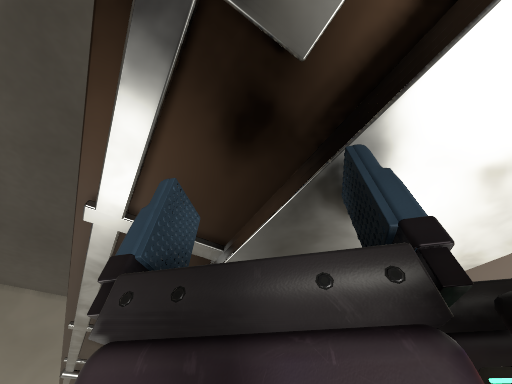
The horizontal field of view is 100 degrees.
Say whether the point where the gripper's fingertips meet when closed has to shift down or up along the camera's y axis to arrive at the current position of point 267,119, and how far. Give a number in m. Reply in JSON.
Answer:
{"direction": "up", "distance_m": 0.043}

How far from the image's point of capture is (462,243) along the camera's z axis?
0.190 m

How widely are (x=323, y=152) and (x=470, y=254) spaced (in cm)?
18.9

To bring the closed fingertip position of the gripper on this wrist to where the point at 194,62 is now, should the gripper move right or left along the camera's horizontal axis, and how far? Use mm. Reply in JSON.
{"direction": "left", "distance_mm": 37}

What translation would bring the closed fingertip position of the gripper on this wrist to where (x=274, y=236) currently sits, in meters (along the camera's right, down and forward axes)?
(0.012, 0.041, 0.053)

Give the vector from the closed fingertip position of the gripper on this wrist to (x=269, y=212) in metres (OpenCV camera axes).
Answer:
(0.007, 0.019, 0.042)

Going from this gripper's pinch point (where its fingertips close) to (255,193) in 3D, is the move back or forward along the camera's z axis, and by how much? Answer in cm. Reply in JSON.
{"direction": "forward", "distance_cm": 4.9}

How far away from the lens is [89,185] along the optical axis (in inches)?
6.90

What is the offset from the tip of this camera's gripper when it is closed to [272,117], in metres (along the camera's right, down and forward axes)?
(0.007, -0.044, 0.005)

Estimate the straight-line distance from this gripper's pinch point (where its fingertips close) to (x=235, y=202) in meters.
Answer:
0.062

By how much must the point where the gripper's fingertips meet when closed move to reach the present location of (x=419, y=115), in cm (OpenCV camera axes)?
(8.2, -3.7, -1.9)

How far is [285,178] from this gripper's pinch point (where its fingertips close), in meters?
0.044

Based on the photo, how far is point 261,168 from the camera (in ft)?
0.535

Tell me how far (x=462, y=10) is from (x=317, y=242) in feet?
0.527

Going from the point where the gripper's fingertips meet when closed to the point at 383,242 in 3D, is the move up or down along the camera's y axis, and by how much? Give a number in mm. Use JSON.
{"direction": "down", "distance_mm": 22}

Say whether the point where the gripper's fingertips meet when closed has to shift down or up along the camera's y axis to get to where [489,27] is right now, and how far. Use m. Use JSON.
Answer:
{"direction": "up", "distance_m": 0.064}

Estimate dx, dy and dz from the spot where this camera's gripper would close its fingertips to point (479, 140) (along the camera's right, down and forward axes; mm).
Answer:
(123, -26, -9)

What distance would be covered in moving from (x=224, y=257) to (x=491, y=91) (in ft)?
0.717

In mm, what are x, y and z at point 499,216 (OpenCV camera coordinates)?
(188, 19, 166)

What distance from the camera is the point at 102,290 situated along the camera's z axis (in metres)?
0.081
